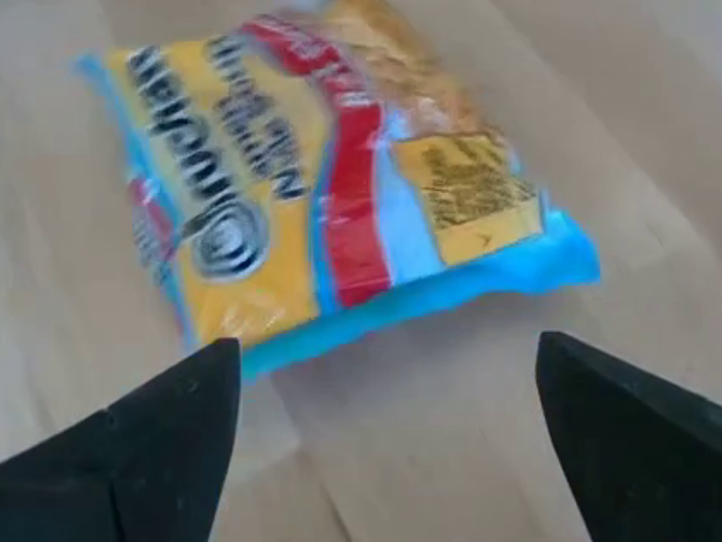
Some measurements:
Q1. What's the distance between the packet at (324, 191) and the surface at (451, 35)?
A1. about 11.3 cm

Q2. Estimate how far from the lens the packet at (324, 191) is.
A2. about 15.1 cm

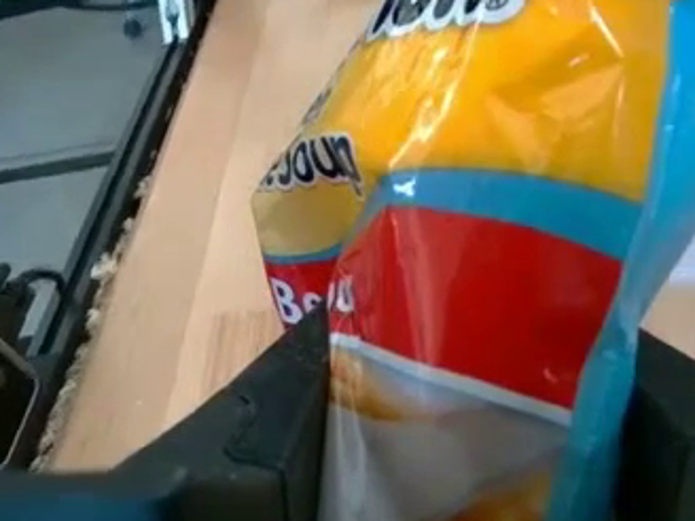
Q3. What's the distance between the surface at (407, 289) and the yellow-and-blue packet at (537, 240)?
A3. about 1.5 cm

Q4. Estimate how far from the lens the yellow-and-blue packet at (537, 240) is.
A4. about 7.1 cm

